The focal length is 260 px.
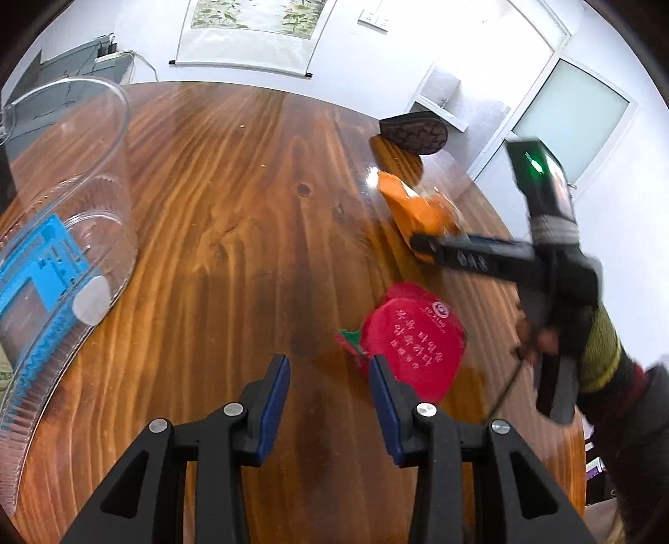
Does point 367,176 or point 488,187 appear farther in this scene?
point 488,187

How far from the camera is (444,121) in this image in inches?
74.35

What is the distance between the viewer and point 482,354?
0.694ft

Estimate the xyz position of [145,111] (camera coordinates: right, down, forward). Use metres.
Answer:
(-0.298, -0.293, 0.258)

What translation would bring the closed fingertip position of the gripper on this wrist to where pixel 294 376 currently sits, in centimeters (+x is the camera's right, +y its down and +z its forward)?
(-2.0, 1.5, 1.5)

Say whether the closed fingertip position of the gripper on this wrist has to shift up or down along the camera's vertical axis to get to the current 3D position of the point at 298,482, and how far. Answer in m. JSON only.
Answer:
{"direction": "down", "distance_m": 0.068}

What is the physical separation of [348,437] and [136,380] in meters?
0.127

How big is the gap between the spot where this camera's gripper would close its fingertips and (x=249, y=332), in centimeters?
5.3

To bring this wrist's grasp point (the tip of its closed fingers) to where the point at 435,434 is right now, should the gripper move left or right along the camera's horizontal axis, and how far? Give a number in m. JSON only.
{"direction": "right", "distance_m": 0.031}

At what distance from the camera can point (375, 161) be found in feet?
1.176

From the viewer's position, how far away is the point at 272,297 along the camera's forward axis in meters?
0.169

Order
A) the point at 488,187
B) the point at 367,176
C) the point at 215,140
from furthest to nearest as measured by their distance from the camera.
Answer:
the point at 488,187
the point at 367,176
the point at 215,140

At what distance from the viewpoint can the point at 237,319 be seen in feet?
0.498

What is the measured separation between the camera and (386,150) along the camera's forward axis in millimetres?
409

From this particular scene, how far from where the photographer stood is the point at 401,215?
23.8 cm

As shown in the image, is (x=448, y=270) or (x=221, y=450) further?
(x=448, y=270)

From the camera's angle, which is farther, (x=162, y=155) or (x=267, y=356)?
(x=162, y=155)

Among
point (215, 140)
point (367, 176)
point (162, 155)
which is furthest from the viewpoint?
point (367, 176)

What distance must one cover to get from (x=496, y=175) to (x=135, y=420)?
2.161 m

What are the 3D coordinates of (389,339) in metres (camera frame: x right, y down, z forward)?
(0.038, 0.029, 0.156)

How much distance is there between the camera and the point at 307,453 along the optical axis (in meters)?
0.122

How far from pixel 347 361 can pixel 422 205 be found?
0.517ft

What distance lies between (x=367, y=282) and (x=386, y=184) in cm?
11.5

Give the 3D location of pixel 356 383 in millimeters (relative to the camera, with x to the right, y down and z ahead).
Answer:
(17, 58, 156)

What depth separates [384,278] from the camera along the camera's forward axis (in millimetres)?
216

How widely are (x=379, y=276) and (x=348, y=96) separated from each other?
1459 mm

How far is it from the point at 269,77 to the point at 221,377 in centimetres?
150.2
